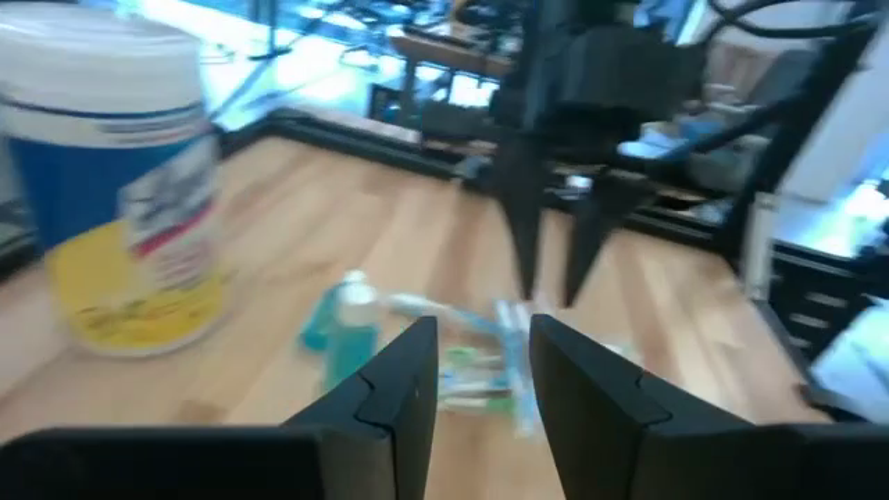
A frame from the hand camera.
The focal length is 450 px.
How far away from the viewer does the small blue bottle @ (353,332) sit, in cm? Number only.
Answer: 29.9
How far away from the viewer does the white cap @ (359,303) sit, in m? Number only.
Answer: 0.288
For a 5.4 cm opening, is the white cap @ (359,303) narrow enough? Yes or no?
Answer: yes
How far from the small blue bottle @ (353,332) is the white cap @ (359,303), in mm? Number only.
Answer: 24
